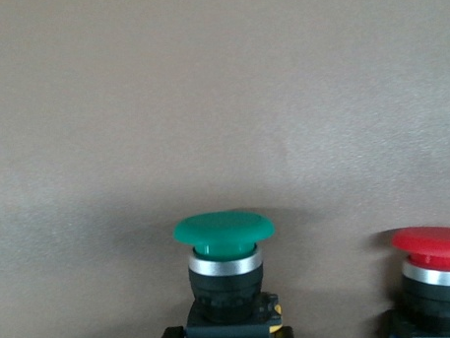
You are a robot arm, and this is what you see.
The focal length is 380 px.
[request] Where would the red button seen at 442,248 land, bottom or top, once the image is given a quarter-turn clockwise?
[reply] bottom
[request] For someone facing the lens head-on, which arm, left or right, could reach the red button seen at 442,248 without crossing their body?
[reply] left
